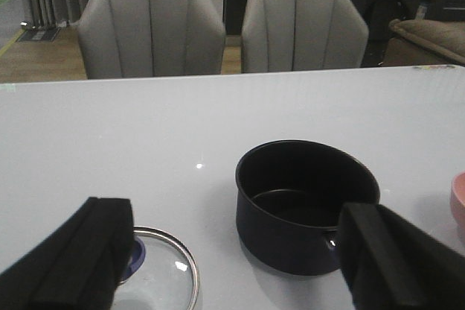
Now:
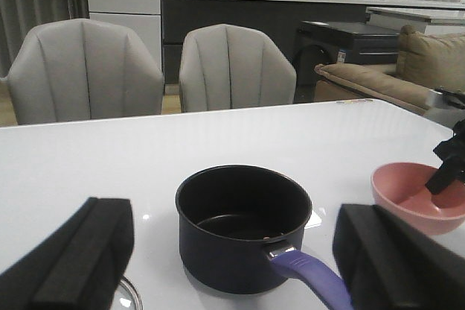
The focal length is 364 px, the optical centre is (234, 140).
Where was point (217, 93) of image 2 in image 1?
[280, 49]
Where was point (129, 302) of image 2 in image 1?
[185, 266]
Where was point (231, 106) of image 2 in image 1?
[293, 63]
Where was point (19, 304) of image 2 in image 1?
on the gripper
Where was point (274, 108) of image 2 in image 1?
[341, 71]
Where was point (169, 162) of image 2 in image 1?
[228, 126]
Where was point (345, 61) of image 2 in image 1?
[425, 17]
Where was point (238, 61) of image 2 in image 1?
[305, 15]
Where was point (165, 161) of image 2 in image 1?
[224, 125]
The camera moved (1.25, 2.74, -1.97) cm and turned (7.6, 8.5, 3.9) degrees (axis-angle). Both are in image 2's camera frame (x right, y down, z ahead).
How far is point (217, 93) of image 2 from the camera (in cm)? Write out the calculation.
Same point in image 1: (280, 49)
Lens distortion: small
Corrected for the turn = (280, 49) rotated by (-7.6, -8.5, -3.9) degrees = (221, 98)
Shift in y = 98 - 93 = 5 px, too small to triangulate
Depth ≈ 145.4 cm
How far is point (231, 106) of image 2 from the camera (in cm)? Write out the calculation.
Same point in image 1: (293, 63)
Lens distortion: small
Corrected for the turn = (293, 63) rotated by (-7.6, -8.5, -3.9) degrees = (234, 111)
Shift in y = 111 - 106 = 5 px, too small to triangulate
Depth ≈ 150.3 cm
